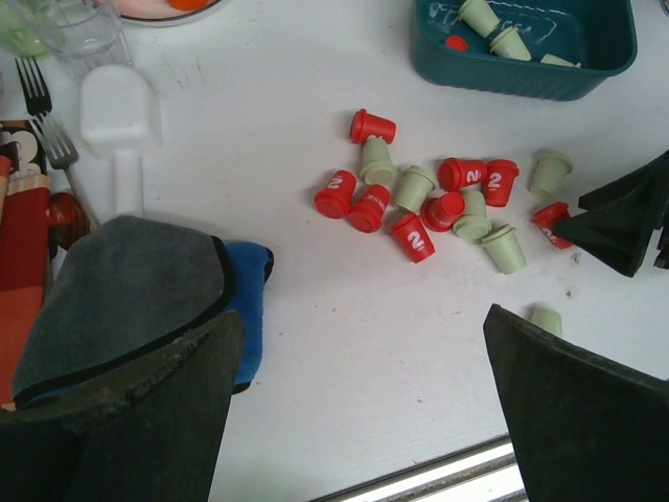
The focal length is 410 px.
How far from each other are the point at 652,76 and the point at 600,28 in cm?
10.2

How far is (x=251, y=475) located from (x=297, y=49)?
444mm

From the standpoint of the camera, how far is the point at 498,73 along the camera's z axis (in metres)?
0.435

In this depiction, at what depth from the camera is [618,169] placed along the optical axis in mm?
471

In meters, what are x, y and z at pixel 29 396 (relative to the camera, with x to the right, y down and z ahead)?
(-0.221, 0.104, 0.293)

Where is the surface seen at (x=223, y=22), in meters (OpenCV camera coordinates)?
(-0.130, -0.268, 0.473)

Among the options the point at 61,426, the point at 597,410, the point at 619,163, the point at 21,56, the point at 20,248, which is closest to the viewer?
the point at 61,426

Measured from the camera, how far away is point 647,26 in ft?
1.775

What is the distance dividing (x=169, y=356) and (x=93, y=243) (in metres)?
0.303

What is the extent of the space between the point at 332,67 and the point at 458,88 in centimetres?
14.9

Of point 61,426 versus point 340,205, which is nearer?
point 61,426

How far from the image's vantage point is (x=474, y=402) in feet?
1.256

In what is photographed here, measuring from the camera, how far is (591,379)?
0.084 metres

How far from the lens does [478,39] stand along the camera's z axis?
1.628 ft

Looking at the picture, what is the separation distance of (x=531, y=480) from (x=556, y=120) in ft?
1.584

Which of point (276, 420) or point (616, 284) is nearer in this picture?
point (276, 420)

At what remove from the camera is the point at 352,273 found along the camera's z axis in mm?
405

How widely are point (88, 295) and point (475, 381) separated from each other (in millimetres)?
352

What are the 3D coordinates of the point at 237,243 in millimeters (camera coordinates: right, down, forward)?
(-90, -9, 380)

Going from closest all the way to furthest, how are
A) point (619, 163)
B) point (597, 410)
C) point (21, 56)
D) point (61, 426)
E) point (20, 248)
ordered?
point (61, 426) < point (597, 410) < point (20, 248) < point (21, 56) < point (619, 163)

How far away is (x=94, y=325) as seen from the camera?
329mm

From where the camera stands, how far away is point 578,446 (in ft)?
0.287

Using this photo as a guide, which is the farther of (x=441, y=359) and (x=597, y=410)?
(x=441, y=359)
